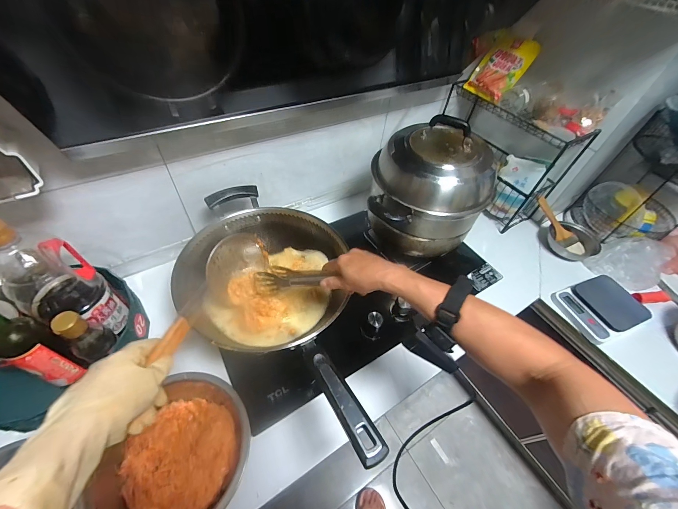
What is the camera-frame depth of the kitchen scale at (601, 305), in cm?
76.5
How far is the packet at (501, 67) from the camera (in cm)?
83.2
